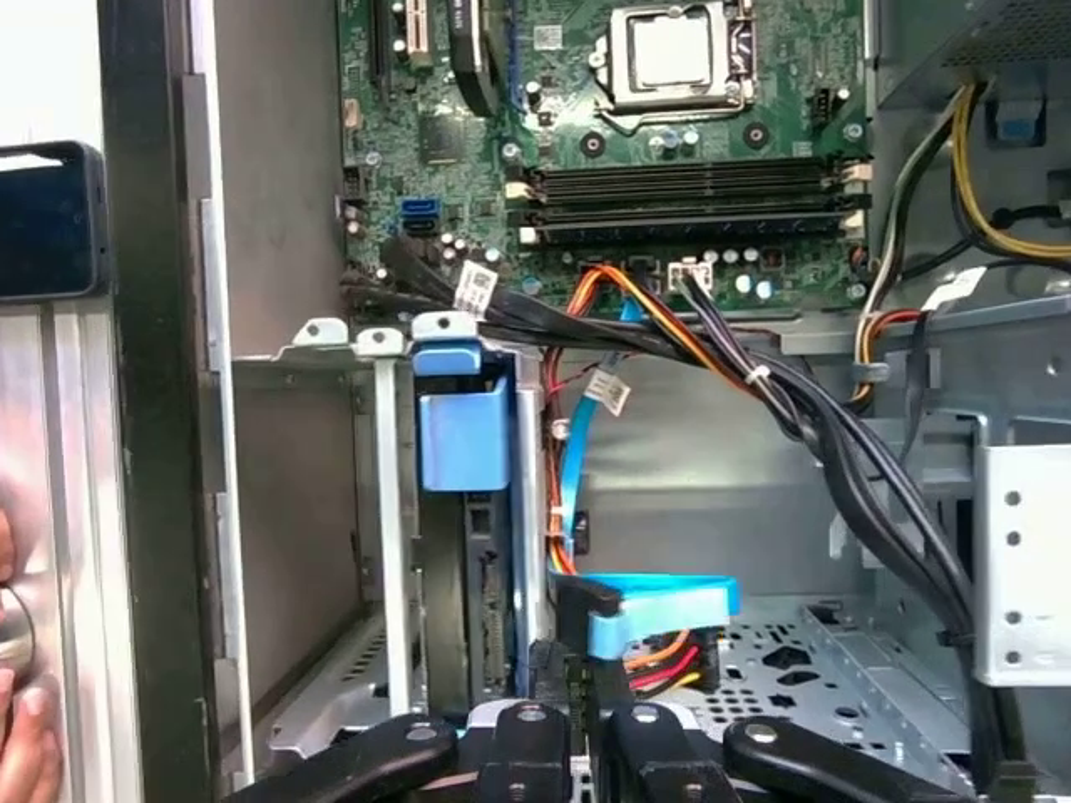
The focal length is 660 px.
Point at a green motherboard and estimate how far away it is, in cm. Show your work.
Position in the image: (414, 141)
Opposite edges: (343, 156), (866, 156)
Size in pixels = 866 - 343 = 523 px
Actual size ≈ 24.3 cm
Depth = focal length × actual size / size in pixels = 660 × 24.3 / 523 = 30.7 cm
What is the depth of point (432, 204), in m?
0.309
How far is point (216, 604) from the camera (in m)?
0.172
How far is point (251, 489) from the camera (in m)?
0.226
